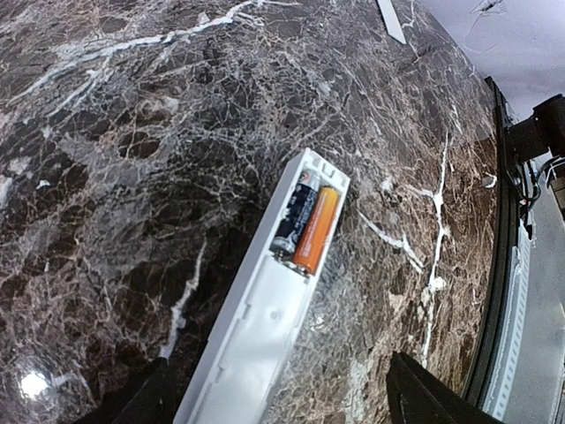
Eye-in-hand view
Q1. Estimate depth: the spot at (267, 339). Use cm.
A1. approximately 11.0cm

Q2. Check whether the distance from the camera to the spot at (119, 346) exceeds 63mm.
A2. yep

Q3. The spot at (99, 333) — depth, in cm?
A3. approximately 10.0cm

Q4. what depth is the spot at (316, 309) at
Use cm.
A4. approximately 14.9cm

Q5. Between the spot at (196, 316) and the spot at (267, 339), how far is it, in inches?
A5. approximately 1.3in

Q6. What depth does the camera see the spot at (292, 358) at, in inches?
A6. approximately 5.4in

